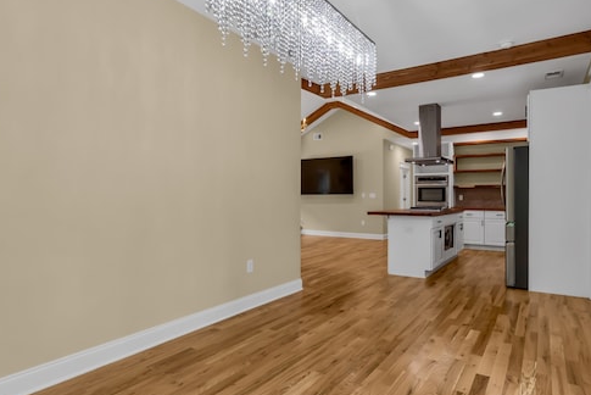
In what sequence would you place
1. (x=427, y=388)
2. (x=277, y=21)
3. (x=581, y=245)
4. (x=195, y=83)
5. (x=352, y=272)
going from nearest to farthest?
(x=427, y=388), (x=277, y=21), (x=195, y=83), (x=581, y=245), (x=352, y=272)

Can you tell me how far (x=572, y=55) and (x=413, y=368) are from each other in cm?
368

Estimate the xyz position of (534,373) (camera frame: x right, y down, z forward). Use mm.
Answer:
(1487, 1095, 2138)

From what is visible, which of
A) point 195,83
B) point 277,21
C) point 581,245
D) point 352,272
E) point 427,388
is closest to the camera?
point 427,388

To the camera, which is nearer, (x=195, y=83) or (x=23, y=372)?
(x=23, y=372)

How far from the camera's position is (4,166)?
6.95ft

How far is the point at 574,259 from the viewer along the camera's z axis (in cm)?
380

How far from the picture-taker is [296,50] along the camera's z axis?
2.89 metres

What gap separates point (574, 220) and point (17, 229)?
4914 mm

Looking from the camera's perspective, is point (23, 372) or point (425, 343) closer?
point (23, 372)

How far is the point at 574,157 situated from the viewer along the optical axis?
3.79 meters

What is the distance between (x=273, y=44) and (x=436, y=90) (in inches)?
136

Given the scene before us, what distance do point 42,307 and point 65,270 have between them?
0.24 m

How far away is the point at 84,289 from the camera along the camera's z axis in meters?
2.44

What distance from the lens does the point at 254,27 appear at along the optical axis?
255cm

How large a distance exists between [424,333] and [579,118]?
297 centimetres

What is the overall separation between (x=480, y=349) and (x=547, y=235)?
7.25ft

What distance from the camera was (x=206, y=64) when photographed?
323cm

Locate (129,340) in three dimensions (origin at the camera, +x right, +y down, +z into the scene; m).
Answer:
(-1.17, 1.02, 2.65)

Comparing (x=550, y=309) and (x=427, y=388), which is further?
(x=550, y=309)

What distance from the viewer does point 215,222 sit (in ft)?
10.9

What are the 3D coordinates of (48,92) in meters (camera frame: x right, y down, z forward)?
(-1.47, -0.63, 2.30)

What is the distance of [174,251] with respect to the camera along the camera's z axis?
9.75ft
